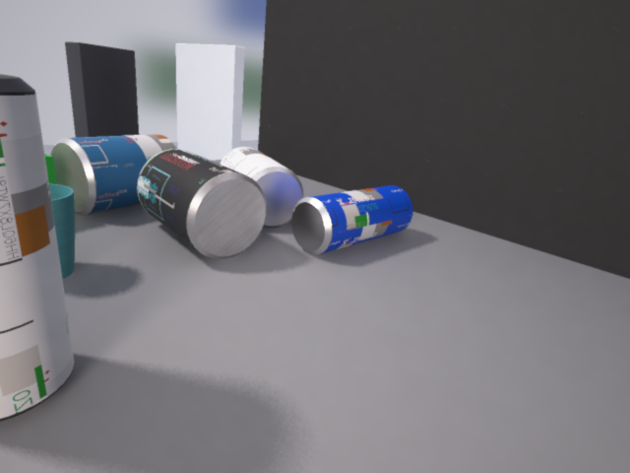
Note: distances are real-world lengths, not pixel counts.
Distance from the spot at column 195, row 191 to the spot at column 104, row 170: 13 centimetres
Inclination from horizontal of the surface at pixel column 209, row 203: 90°
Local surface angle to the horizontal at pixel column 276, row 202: 90°
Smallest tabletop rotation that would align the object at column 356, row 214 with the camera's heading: 45°
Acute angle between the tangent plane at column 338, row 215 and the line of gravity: 37°
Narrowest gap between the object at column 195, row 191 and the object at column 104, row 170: 3 centimetres
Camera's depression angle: 21°
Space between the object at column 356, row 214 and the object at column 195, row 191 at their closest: 3 centimetres
